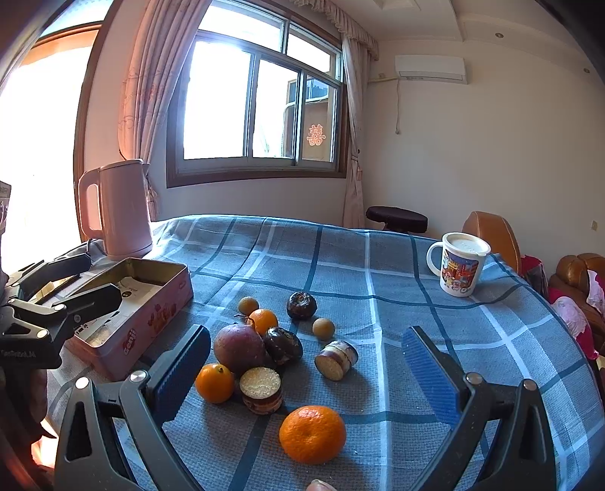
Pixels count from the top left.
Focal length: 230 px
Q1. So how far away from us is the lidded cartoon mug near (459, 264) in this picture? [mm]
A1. 335 millimetres

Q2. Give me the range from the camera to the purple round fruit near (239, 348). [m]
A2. 0.188 metres

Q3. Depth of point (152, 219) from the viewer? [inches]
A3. 38.3 inches

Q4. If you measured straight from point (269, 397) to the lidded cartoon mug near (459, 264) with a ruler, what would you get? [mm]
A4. 357 millimetres

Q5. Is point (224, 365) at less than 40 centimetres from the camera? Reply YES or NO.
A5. YES

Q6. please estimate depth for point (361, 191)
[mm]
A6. 2460 millimetres

